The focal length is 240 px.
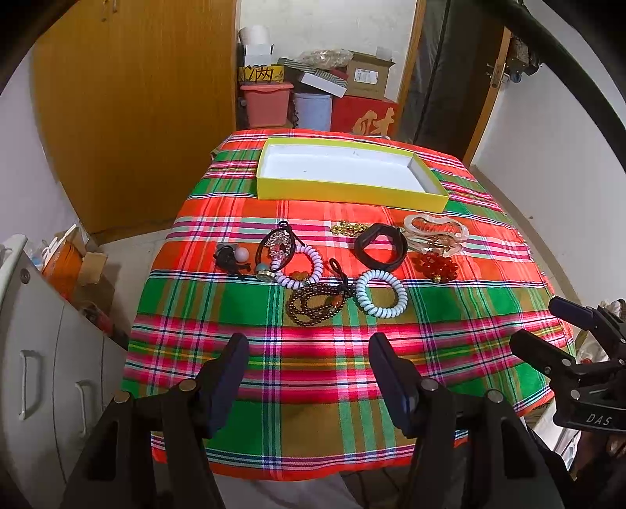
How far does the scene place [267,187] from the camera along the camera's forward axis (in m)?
0.289

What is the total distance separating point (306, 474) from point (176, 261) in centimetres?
23.5

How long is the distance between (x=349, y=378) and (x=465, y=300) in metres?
0.167

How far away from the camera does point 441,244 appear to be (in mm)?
252

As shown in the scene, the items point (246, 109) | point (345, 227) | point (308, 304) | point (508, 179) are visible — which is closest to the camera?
point (308, 304)

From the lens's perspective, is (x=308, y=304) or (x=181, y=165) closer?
(x=308, y=304)

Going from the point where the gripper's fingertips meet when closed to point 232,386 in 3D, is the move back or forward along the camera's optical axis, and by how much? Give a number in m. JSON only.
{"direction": "back", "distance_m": 0.045}

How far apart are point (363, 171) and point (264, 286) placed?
27.4 centimetres

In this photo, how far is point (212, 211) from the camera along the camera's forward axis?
0.284 metres

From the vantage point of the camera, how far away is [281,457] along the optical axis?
13.4 centimetres

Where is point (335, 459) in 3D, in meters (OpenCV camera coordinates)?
(0.017, 0.133, 0.134)

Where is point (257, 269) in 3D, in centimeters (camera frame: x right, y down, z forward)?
(-5.1, -0.3, 22.6)

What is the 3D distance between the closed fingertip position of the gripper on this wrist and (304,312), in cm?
8.0

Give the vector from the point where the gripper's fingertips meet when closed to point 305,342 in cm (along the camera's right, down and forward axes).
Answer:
(-0.4, 2.2, 6.3)

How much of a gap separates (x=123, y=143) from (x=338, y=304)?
90.4 centimetres

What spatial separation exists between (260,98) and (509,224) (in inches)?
38.41

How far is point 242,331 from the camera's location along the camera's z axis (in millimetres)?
195

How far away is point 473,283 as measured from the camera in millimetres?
250

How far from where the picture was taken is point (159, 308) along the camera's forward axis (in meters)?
0.196

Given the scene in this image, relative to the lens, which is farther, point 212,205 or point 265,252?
point 212,205

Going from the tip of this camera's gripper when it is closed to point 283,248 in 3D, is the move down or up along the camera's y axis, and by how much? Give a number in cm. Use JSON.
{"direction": "up", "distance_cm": 6.0}

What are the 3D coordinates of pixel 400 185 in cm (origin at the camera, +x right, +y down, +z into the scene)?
(14.9, -14.7, 36.4)

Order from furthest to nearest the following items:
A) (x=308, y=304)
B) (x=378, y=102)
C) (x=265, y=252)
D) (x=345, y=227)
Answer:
(x=378, y=102) → (x=345, y=227) → (x=265, y=252) → (x=308, y=304)

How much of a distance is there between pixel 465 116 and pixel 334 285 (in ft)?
7.313

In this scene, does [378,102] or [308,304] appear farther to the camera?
[378,102]

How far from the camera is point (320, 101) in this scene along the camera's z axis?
89.9 cm

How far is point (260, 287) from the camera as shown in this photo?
0.224 meters
